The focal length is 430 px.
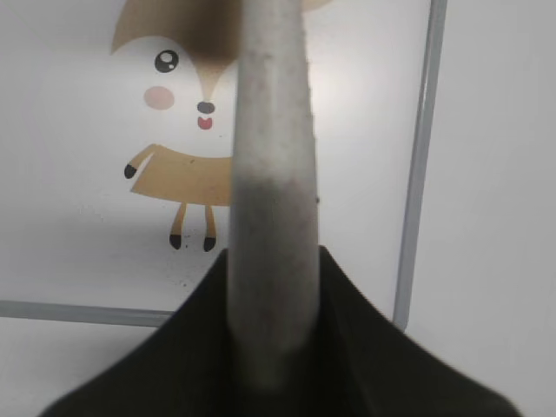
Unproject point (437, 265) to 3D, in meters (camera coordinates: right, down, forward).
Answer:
(0.081, 0.037, 0.220)

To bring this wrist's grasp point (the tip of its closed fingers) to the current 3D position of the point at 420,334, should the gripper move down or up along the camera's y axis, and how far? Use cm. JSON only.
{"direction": "down", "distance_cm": 4.9}

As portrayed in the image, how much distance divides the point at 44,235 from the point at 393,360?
0.603ft

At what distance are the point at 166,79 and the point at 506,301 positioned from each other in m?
0.204

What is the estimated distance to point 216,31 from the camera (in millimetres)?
198

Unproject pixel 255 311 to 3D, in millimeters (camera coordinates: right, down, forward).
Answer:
(-4, 22, 77)

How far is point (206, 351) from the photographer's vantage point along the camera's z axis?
2.85 inches

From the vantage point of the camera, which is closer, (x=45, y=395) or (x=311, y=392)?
(x=311, y=392)

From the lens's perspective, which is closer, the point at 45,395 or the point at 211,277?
the point at 211,277

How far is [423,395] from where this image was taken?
0.191ft

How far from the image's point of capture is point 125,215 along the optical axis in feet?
0.663

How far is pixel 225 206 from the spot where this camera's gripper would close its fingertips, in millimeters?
90

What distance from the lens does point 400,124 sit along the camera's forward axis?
208 millimetres

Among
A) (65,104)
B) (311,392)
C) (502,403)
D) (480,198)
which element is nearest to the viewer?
(502,403)

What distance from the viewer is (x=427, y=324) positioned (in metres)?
0.222

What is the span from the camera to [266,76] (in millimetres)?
75

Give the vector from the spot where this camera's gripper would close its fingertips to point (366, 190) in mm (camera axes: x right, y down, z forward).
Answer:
(44, -26, 88)

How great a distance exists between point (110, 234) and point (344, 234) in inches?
4.42

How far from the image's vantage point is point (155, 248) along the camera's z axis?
0.204m

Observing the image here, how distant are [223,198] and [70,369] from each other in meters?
0.114

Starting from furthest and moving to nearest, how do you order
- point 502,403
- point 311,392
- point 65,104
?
point 65,104 → point 311,392 → point 502,403

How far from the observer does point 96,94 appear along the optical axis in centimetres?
19.7

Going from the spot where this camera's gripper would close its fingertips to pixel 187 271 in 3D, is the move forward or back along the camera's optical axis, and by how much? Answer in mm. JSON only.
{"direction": "forward", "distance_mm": 85}

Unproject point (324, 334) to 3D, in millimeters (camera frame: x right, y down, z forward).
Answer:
(9, 28, 85)

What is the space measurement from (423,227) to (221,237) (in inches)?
4.01

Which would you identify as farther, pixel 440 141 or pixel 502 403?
pixel 440 141

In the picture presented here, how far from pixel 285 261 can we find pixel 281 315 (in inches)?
0.40
